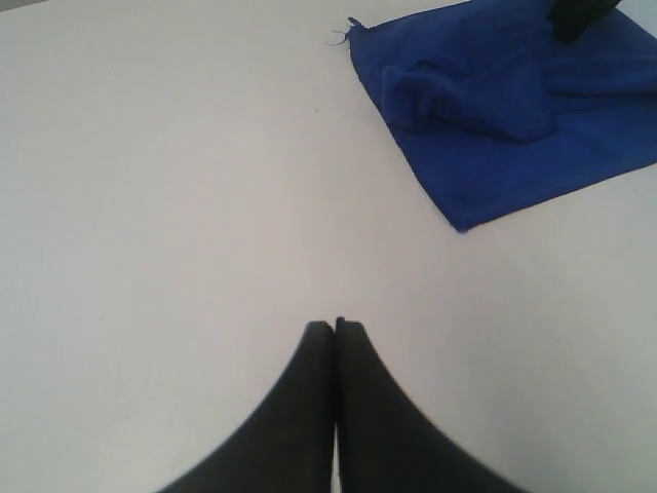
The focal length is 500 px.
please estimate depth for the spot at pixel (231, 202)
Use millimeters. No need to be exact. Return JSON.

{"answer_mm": 460}

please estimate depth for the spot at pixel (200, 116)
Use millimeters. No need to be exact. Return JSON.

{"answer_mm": 536}

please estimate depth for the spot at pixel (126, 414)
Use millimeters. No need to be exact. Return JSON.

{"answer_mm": 352}

